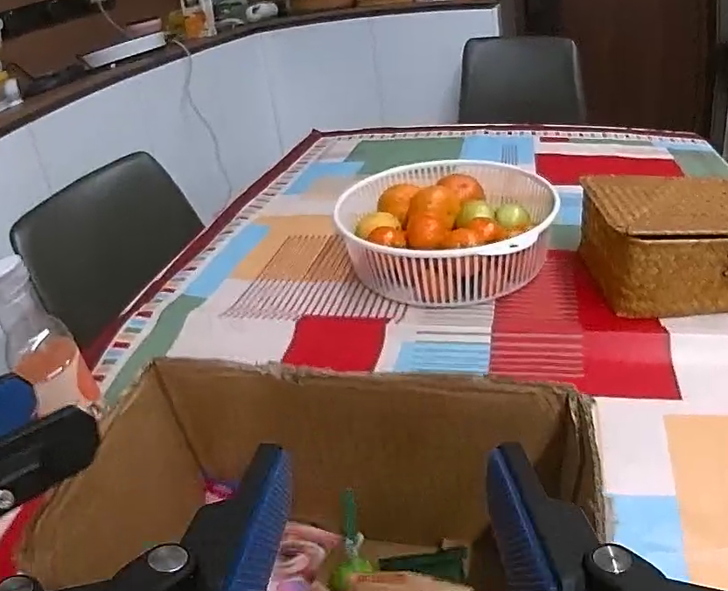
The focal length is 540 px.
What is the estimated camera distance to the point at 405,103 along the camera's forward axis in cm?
191.3

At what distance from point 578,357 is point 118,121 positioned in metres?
1.23

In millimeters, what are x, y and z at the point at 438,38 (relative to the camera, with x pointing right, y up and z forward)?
(257, 913, 1752)

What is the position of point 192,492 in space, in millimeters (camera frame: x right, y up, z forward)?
(-111, -125, 318)

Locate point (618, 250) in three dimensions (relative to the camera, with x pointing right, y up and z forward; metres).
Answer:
(0.244, 0.045, 0.478)

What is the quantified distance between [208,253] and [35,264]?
1.049ft

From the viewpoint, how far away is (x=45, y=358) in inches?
14.44

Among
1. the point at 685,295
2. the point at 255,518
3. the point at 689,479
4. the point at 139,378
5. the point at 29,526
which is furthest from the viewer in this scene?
the point at 685,295

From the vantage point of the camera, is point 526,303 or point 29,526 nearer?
point 29,526

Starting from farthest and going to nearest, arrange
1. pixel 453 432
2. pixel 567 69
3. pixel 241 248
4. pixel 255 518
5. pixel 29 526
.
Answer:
pixel 567 69 → pixel 241 248 → pixel 453 432 → pixel 29 526 → pixel 255 518

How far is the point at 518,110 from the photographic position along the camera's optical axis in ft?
4.98

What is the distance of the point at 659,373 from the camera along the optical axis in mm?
420

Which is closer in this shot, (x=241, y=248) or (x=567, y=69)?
(x=241, y=248)

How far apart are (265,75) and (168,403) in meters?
1.89

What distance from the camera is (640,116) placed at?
2.10 metres

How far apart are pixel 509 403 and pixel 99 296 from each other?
79.1 centimetres

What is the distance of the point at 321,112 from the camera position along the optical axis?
2.01 meters

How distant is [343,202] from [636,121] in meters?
2.06

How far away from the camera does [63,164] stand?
3.493ft

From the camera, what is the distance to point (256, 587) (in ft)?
0.29

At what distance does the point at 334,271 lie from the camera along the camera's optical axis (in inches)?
25.40

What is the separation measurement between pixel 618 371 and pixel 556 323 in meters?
0.09
